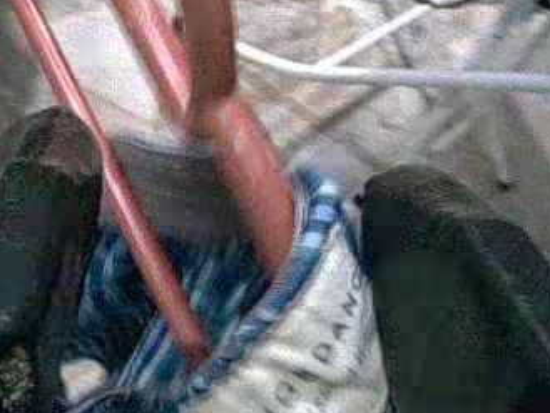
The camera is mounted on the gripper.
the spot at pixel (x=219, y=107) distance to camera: 0.14 m
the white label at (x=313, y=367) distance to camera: 0.11 m
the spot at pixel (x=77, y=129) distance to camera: 0.08 m
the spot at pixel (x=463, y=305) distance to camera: 0.07 m
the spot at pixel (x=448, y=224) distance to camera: 0.08 m
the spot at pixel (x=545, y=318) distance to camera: 0.07 m
